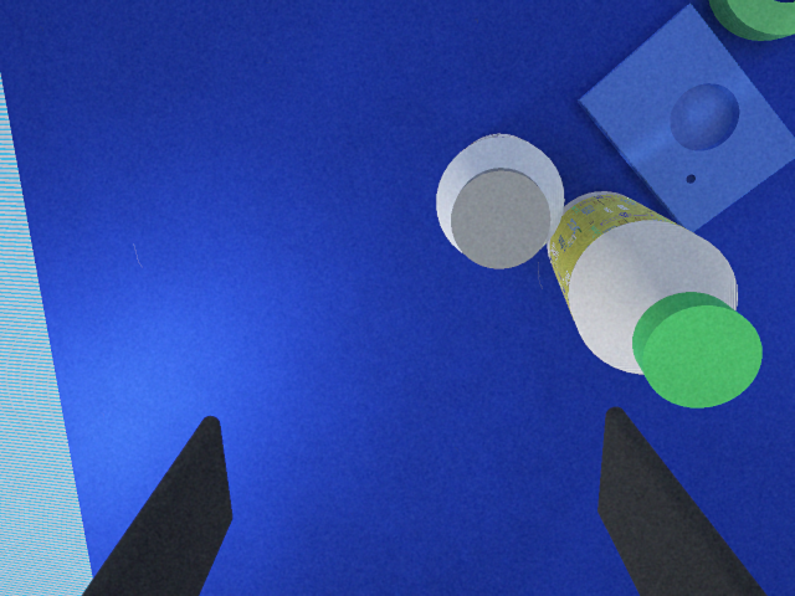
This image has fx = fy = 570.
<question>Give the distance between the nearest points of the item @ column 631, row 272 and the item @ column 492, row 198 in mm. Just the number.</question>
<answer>13</answer>
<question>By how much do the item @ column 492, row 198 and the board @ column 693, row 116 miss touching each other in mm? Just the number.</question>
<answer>31</answer>
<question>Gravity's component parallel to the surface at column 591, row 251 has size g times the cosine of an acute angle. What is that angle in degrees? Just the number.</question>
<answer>1</answer>
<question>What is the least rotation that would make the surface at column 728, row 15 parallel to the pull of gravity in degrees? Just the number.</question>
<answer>1</answer>
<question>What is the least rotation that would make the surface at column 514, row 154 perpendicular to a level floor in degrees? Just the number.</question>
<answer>21</answer>
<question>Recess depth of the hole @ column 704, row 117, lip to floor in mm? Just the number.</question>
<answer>9</answer>
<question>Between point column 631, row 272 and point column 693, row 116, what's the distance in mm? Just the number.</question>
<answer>146</answer>
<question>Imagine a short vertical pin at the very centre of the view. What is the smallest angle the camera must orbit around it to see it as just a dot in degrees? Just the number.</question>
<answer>19</answer>
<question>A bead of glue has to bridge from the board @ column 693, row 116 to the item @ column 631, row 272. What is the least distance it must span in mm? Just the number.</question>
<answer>8</answer>
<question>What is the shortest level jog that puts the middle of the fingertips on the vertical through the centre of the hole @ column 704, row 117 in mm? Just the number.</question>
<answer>126</answer>
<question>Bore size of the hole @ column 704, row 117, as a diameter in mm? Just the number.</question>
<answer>31</answer>
